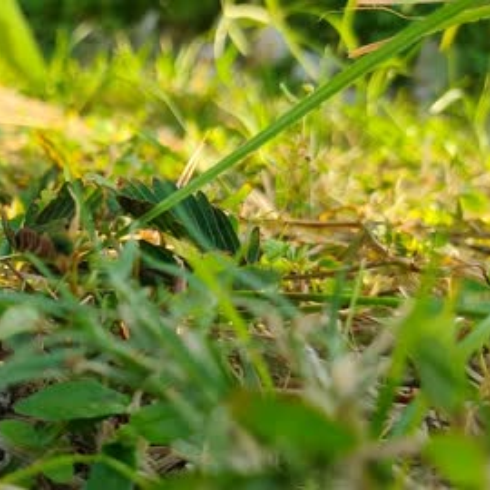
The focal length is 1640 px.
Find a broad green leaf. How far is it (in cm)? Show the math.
Pixel: (293, 429)
Edges: (229, 403), (351, 450)
Span in the image = √((351 - 229)² + (450 - 403)²) = 131 px
Physical span ≈ 1.8 cm
Distance from the camera = focal length × physical span / span in the image = 1640 × 1.8 / 131 = 22.5 cm
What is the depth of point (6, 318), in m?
0.288
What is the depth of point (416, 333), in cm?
25.0
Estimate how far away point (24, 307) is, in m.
0.291
